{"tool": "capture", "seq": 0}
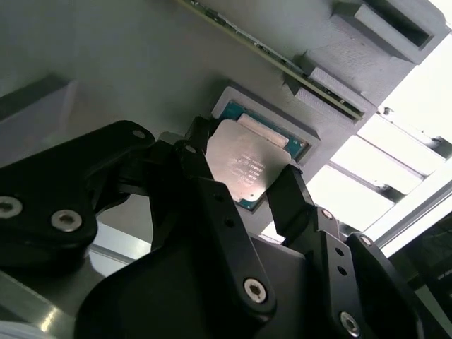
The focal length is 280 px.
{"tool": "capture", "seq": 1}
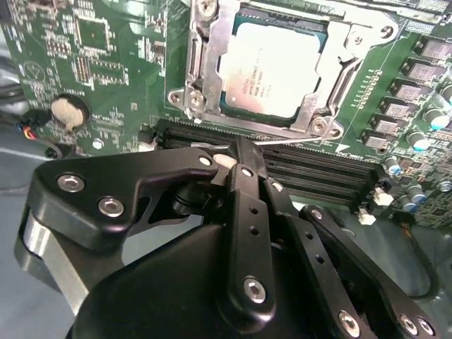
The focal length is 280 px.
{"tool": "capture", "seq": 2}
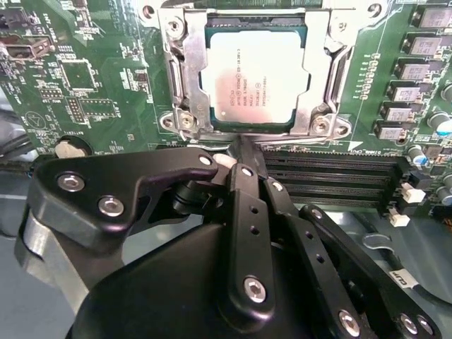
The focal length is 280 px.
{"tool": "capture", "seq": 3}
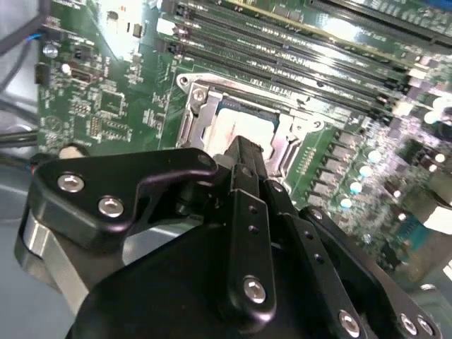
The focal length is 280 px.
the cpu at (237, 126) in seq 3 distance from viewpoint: 19 centimeters
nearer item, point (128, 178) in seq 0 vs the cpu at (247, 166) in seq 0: point (128, 178) in seq 0
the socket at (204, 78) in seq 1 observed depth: 15 centimeters
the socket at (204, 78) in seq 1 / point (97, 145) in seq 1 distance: 10 centimeters
